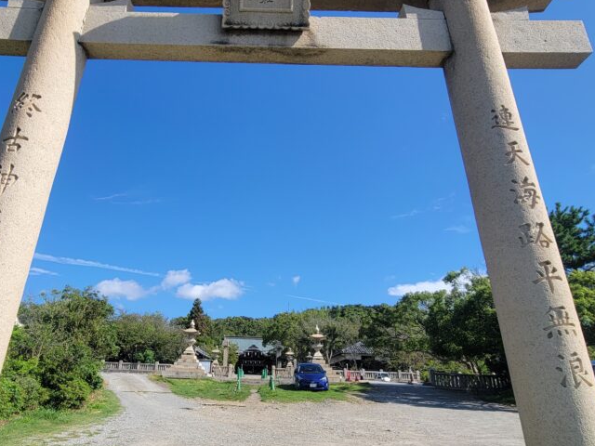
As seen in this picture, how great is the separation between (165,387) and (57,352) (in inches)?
335

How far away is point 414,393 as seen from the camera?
2375 cm

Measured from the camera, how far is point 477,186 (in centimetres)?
443

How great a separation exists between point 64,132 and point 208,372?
1298 inches

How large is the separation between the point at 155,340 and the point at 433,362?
27.7 metres

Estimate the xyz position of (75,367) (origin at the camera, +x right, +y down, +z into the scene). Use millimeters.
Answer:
(-7420, 4833, 13384)

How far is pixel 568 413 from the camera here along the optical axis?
11.7 feet

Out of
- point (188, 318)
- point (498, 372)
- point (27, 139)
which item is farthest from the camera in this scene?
point (188, 318)

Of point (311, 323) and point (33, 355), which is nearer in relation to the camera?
point (33, 355)

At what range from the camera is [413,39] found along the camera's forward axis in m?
5.12

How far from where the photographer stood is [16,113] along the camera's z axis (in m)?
4.02

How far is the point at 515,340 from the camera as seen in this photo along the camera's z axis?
3885mm

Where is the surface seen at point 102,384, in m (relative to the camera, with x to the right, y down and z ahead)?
(-8.32, 6.88, 17.18)

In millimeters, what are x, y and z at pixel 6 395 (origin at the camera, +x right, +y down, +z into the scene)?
(-7470, 4435, 10062)

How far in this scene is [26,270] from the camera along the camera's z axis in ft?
12.0

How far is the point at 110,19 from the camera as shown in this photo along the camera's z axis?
15.7ft

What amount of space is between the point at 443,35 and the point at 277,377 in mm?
28839

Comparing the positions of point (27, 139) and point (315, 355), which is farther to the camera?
point (315, 355)

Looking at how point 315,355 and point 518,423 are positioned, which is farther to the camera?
point 315,355

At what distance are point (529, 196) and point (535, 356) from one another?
1.43 metres

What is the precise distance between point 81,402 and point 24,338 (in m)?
4.67

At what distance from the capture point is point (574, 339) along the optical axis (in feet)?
12.5

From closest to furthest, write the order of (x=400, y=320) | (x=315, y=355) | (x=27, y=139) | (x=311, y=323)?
(x=27, y=139), (x=315, y=355), (x=400, y=320), (x=311, y=323)
